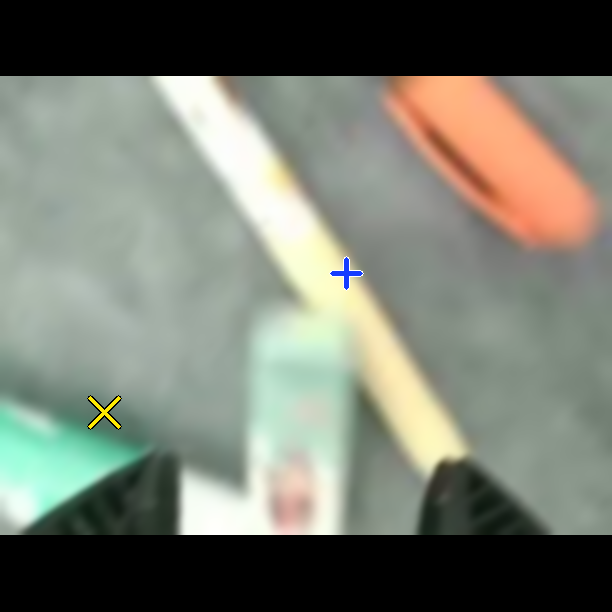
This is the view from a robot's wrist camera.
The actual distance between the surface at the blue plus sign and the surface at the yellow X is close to 5.4 cm.
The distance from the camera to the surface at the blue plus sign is 16.3 cm.
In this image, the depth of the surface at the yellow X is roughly 17.0 cm.
